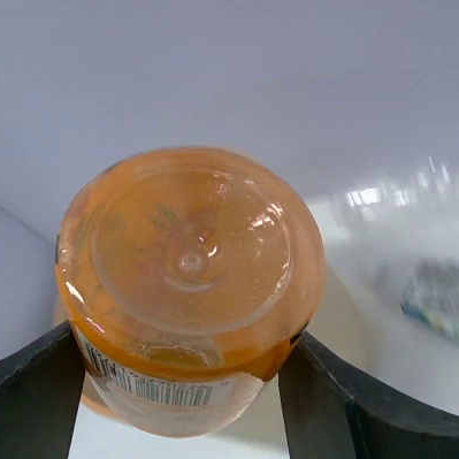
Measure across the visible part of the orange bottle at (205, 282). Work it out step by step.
Actual span ≈ 6.4 cm
Endpoints: (72, 327), (321, 244)
Span in the image = √((321 − 72)² + (327 − 244)²) = 262 px
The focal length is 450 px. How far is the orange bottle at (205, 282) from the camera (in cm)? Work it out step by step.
Depth = focal length × actual span ÷ span in the image = 450 × 6.4 ÷ 262 = 11.0 cm
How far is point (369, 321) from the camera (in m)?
0.499
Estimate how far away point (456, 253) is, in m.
0.474
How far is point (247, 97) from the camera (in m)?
0.487
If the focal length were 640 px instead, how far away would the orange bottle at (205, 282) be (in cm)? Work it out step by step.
Depth = focal length × actual span ÷ span in the image = 640 × 6.4 ÷ 262 = 15.6 cm
